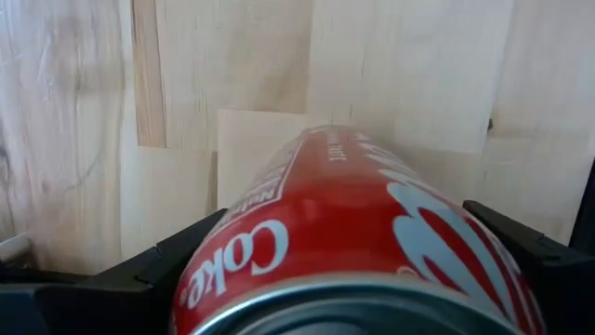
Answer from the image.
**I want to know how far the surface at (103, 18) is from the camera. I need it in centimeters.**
14.6 centimeters

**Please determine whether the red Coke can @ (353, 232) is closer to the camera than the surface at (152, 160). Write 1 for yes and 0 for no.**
1

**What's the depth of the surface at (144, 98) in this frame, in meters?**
0.154 meters

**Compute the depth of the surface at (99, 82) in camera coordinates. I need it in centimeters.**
15.4 centimeters

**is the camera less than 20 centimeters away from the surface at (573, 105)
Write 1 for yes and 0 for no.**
1

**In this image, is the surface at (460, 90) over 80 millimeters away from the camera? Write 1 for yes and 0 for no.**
1

